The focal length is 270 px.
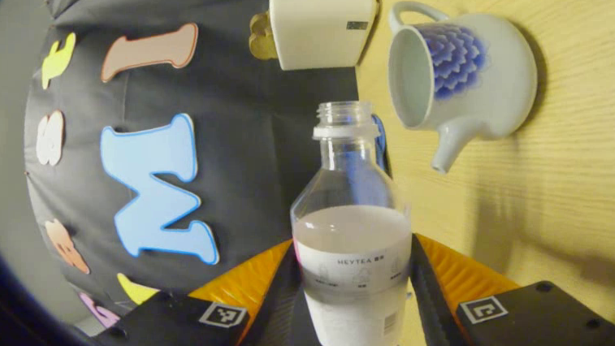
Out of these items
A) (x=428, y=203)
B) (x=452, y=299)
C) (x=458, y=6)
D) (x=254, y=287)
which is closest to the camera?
(x=452, y=299)

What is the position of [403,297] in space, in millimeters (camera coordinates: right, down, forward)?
(48, 80, 121)

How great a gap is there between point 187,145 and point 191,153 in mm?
23

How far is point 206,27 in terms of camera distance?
1.871 feet

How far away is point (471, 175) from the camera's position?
0.184m

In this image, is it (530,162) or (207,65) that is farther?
(207,65)

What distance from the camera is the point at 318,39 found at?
1.249 ft

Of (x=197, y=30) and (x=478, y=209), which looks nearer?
(x=478, y=209)

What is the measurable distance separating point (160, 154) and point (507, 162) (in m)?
0.679

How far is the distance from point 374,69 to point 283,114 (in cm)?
24.8

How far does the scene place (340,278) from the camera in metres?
0.107

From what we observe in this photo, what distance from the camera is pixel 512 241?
13.7 centimetres

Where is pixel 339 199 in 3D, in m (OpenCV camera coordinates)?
(0.014, 0.013, 0.113)

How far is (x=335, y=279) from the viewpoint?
108 mm

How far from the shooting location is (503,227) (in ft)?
0.483

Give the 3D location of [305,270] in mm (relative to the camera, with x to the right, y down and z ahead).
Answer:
(-2, 54, 119)

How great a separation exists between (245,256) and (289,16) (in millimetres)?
581

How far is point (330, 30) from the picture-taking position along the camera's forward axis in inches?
13.78

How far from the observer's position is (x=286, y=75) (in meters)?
0.578

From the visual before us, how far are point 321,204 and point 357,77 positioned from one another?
524 millimetres

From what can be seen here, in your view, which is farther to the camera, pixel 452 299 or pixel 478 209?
pixel 478 209

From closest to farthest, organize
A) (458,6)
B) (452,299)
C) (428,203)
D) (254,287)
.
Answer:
(452,299) → (254,287) → (458,6) → (428,203)
